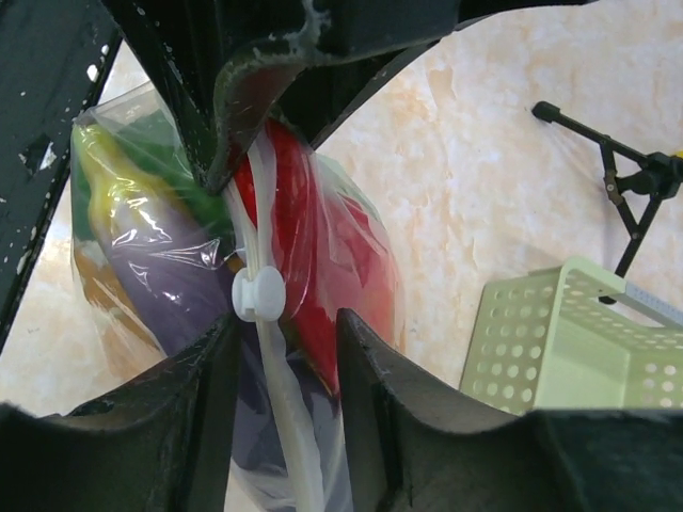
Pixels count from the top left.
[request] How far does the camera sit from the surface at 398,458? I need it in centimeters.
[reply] 6.6 cm.
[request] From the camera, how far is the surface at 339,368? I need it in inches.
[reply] 5.4 in.
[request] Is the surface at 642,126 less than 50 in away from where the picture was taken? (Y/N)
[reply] Y.
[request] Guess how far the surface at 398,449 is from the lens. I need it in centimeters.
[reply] 6.7 cm.
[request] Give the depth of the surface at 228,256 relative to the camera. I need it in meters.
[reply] 0.145 m.
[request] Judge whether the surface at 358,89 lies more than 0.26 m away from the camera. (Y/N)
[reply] N.
